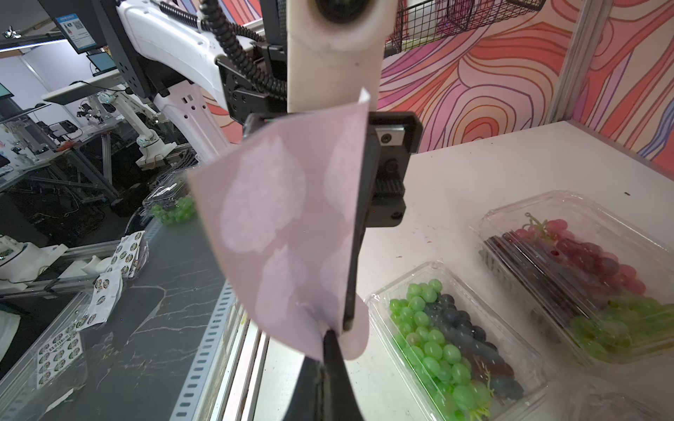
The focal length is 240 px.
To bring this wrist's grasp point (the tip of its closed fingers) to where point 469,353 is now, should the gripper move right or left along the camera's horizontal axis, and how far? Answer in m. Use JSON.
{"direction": "right", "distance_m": 0.164}

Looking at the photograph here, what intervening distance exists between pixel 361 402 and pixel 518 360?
0.646 feet

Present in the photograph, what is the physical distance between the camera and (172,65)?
0.965ft

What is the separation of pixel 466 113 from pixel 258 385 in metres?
0.77

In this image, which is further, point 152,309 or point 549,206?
point 152,309

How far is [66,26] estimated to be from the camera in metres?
0.60

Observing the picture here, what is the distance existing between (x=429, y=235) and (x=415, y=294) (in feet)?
0.53

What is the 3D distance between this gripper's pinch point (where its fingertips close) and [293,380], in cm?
30.7

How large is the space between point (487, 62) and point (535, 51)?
104mm

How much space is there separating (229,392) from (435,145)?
0.76 metres

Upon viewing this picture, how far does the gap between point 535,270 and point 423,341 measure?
17.0cm

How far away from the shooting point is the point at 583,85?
0.57 meters

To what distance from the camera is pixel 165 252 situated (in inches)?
25.11

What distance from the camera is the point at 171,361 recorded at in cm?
40.7

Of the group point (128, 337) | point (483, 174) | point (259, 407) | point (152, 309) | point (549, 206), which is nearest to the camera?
point (259, 407)

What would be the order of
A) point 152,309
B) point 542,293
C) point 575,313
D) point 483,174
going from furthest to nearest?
point 483,174 → point 152,309 → point 542,293 → point 575,313

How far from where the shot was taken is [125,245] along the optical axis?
0.62m

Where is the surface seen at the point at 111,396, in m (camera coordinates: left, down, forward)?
(0.353, 0.289, 0.390)

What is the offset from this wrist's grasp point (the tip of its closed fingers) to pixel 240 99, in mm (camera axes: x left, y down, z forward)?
(89, -158, 150)

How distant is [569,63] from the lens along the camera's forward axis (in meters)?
0.57

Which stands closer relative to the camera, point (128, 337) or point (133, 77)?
point (133, 77)

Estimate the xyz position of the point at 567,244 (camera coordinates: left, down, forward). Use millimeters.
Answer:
(-321, 42, 313)

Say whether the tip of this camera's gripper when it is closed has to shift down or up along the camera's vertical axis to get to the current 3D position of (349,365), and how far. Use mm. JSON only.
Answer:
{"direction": "down", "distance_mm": 156}

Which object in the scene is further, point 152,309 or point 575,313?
point 152,309

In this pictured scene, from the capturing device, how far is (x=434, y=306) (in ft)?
1.04

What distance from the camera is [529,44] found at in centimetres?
56.1

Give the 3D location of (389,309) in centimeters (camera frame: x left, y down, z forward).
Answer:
(-9.1, 13.1, 33.3)
